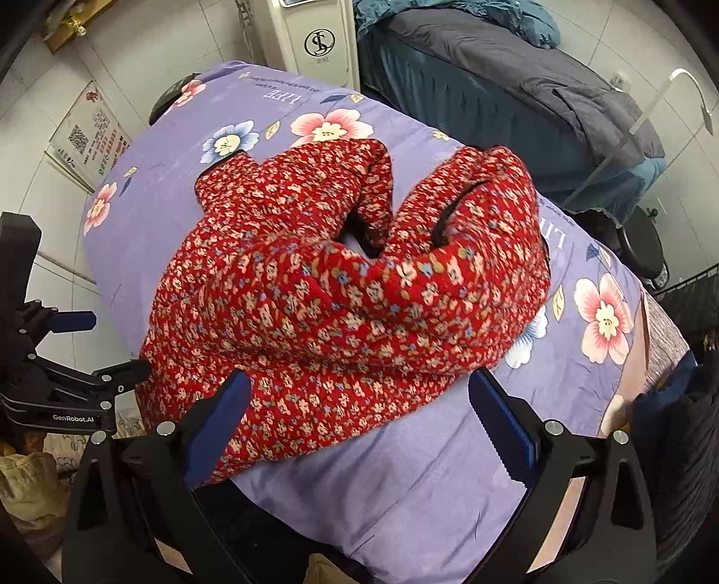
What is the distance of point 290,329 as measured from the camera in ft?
0.583

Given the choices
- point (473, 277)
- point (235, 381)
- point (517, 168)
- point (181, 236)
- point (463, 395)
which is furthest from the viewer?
point (181, 236)

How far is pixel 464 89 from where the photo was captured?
709 millimetres

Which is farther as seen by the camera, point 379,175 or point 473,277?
point 379,175

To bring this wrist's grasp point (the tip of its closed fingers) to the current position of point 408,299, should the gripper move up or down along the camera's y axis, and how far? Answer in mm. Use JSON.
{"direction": "up", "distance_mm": 33}

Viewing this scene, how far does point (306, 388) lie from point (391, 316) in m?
0.128

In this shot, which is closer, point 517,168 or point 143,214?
point 517,168

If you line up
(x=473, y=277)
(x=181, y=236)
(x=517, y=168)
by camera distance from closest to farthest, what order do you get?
(x=473, y=277) < (x=517, y=168) < (x=181, y=236)

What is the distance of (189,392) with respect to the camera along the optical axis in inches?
8.92

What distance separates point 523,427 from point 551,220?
0.451 meters

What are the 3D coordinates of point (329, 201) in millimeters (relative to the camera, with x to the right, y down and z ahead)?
(-31, -100, 292)

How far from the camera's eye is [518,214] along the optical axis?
0.198 metres

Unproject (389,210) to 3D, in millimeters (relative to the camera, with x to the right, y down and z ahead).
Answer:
(41, -105, 339)

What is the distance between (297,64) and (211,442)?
124.3cm

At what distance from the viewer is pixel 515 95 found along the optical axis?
0.541 m

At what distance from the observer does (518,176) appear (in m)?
0.213

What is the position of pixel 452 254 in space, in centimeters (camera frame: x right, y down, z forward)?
(5.5, -2.2, 15.2)

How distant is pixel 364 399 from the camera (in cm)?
24.8

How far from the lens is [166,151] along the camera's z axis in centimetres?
51.2

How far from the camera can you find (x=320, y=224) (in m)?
0.280

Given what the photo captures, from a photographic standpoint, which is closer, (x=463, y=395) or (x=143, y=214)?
(x=463, y=395)

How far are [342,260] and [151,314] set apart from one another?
0.240 meters

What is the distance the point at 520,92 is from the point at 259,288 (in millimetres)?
838

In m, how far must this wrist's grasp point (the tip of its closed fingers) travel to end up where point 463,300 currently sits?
0.078

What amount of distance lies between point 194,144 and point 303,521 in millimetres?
765

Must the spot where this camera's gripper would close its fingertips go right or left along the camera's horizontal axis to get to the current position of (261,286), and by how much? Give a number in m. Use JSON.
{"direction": "left", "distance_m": 0.063}

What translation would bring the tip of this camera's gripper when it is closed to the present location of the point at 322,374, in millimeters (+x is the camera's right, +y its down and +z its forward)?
(-32, 38, 114)
